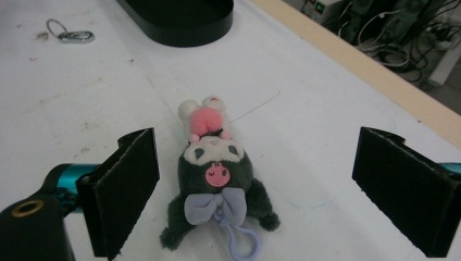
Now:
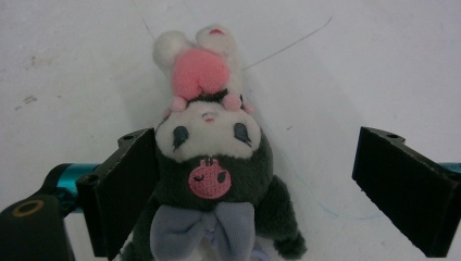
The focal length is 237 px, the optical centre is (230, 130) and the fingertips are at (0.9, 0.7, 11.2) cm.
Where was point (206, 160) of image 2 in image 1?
[215, 163]
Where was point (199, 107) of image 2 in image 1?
[207, 138]
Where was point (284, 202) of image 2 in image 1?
[262, 191]
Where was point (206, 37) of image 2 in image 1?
[208, 102]
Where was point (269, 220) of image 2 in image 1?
[254, 201]
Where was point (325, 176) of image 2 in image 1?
[288, 184]
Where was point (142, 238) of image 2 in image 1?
[177, 219]
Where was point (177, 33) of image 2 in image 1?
[192, 101]
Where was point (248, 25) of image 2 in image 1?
[229, 97]
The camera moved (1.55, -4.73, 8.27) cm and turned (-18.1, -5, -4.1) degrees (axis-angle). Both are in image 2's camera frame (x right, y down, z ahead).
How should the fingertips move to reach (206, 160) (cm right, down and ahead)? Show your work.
Same point in image 1: (215, 163)
Lens distortion: small
Without the rotation = (215, 163) rotated by (18.1, 5, 4.1) degrees = (236, 87)
Shift in y = 87 - 160 = -73 px
Pixels from centre = 87 - 130 = -43 px
Depth = (focal length · move down - pixels from centre · move ahead) / shift = (237 · (-4.73) - (-43) · 8.27) / (-73) = (-1121.01 - (-355.61)) / (-73) = -765.4 / (-73) = 10.5 cm
Right of the camera = (x - centre x) · depth / focal length = (206 - 230) · 10.5 / 237 = -1.1 cm
Down from the camera = (y - centre y) · depth / focal length = (160 - 130) · 10.5 / 237 = 1.3 cm
Offset = (right, down, depth) - fingertips = (-1.1, 1.3, 10.5) - (0.9, 0.7, 11.2) = (-2.0, 0.6, -0.7) cm
Would the fingertips close on that exact spot? yes
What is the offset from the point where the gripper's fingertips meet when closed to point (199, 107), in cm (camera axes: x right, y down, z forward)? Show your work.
Same point in image 1: (207, 138)
Lens distortion: small
Without the rotation = (207, 138) rotated by (18.1, 5, 4.1) degrees = (230, 60)
Shift in y = 60 - 107 = -47 px
Pixels from centre = 60 - 130 = -70 px
Depth = (focal length · move down - pixels from centre · move ahead) / shift = (237 · (-4.73) - (-70) · 8.27) / (-47) = (-1121.01 - (-578.9)) / (-47) = -542.11 / (-47) = 11.5 cm
Right of the camera = (x - centre x) · depth / focal length = (199 - 230) · 11.5 / 237 = -1.5 cm
Down from the camera = (y - centre y) · depth / focal length = (107 - 130) · 11.5 / 237 = -1.1 cm
Offset = (right, down, depth) - fingertips = (-1.5, -1.1, 11.5) - (0.9, 0.7, 11.2) = (-2.4, -1.8, 0.3) cm
Would the fingertips close on that exact spot? maybe
